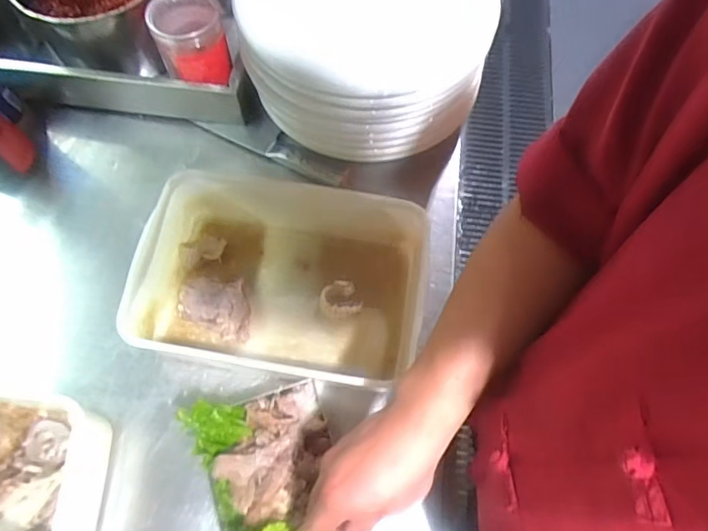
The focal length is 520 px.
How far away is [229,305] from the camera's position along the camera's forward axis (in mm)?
593

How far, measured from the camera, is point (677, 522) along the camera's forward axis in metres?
0.23

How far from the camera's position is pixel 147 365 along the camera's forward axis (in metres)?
0.59

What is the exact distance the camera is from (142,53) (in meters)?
0.72

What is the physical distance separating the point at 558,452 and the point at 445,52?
0.93 m

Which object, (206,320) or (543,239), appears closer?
(543,239)

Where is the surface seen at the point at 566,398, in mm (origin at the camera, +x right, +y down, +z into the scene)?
(123, 77, 302)

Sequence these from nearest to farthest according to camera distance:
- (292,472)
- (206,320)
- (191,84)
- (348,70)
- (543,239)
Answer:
(543,239) < (292,472) < (206,320) < (191,84) < (348,70)

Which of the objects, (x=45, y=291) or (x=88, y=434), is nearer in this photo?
(x=88, y=434)

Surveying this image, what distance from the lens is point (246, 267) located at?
2.132 ft

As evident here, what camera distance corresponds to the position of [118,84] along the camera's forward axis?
0.68 meters

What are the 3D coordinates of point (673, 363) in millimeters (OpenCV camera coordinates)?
(143, 44, 235)

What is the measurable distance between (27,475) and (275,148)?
0.46m

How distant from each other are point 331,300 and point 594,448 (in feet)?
1.20

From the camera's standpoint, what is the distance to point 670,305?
0.24 meters

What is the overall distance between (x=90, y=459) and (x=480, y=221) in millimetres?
1347

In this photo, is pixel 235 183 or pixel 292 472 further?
pixel 235 183

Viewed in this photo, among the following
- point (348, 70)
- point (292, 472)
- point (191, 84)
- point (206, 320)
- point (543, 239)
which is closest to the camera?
point (543, 239)

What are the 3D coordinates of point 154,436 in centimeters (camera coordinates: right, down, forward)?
(-21.1, 18.1, 55.6)

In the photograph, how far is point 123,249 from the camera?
2.118 ft

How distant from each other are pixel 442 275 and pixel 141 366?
367mm

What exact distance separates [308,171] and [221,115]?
142mm

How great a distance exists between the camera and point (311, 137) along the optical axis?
2.075 feet
